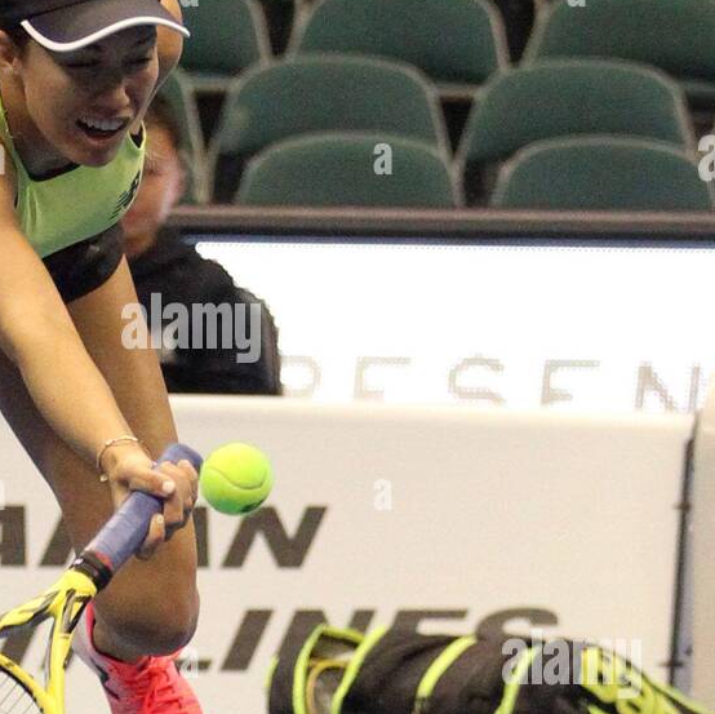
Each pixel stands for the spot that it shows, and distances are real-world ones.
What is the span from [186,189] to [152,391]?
14.3ft

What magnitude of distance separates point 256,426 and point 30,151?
3119 millimetres

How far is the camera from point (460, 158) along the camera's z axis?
32.8 feet

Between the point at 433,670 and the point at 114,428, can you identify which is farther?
the point at 433,670

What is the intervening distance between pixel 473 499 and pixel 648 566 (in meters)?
0.45

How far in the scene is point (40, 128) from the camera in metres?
4.50

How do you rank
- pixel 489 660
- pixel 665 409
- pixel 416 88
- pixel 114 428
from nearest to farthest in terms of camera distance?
pixel 114 428 < pixel 489 660 < pixel 665 409 < pixel 416 88

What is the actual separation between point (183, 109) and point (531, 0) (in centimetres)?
166

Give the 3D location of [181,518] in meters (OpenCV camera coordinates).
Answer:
(-0.23, 0.21, 4.17)

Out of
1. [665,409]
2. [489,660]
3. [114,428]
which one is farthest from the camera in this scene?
[665,409]

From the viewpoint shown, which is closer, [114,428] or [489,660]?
[114,428]

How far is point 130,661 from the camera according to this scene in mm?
5167

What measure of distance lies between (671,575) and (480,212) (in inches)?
54.7

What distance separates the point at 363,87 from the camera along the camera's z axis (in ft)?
32.7

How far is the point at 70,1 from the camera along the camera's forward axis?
14.4 ft

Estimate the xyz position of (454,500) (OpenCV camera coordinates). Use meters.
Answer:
(0.24, 0.35, 7.70)

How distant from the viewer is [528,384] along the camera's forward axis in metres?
8.61

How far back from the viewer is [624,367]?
860cm

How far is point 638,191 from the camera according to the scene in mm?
9445

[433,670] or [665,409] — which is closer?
[433,670]

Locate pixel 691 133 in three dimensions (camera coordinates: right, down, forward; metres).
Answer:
(1.05, -0.70, 10.08)

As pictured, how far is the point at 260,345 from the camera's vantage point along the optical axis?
7889 mm

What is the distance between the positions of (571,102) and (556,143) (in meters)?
0.36
